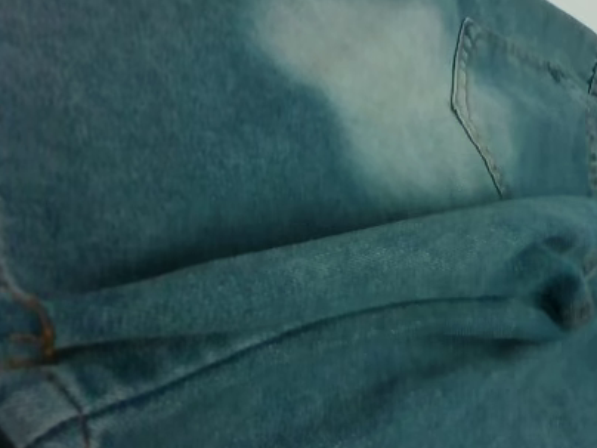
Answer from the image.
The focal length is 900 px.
Query: What's nearer the camera in this picture, pixel (280, 67) or pixel (189, 315)?
[A] pixel (280, 67)
[B] pixel (189, 315)
Result: B
Query: How far off is pixel (201, 247) from pixel (280, 67)?
[A] 13.4 centimeters
[B] 8.5 centimeters
[C] 21.3 centimeters
[D] 33.6 centimeters
Result: B
Query: Need depth of pixel (381, 192) from the camera.
[A] 31.9 centimeters
[B] 61.4 centimeters
Result: A
Query: Camera distance of pixel (268, 139)?
[A] 27.7 centimeters
[B] 14.8 centimeters
Result: A
Query: Judging from the image, how far is pixel (268, 139) from pixel (189, 315)?
[A] 9.3 centimeters
[B] 13.7 centimeters
Result: A
Query: how far away is pixel (201, 247) from the camera in this shot
[A] 23.9 centimeters
[B] 38.9 centimeters
Result: A
Query: Say whether pixel (113, 203) sits closer to the lens than pixel (334, 108) does.
[A] No
[B] Yes
Result: B
